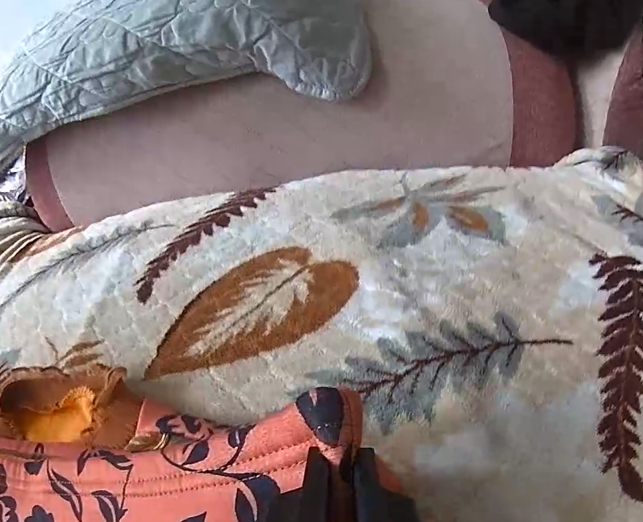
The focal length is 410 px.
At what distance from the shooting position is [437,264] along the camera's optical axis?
309 millimetres

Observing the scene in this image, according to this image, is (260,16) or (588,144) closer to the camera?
(260,16)

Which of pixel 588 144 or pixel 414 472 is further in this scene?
pixel 588 144

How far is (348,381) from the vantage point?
0.242 meters

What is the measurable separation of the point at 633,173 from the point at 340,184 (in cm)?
36.9

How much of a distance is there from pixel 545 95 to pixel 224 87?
372 millimetres

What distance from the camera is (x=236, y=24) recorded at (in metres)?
0.363

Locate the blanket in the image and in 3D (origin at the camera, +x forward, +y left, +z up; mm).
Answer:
(462, 293), at (280, -100, -20)

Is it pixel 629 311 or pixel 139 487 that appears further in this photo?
pixel 629 311

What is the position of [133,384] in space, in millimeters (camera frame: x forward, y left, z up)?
(266, 137, -84)

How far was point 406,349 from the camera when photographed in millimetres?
248

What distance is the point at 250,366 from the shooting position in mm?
265

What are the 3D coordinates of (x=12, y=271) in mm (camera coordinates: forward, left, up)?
(457, 429, 11)

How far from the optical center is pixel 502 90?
0.420m

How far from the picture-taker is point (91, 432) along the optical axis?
219mm

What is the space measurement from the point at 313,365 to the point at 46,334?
271mm

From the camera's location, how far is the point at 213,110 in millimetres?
452

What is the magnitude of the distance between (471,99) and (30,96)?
0.525 meters
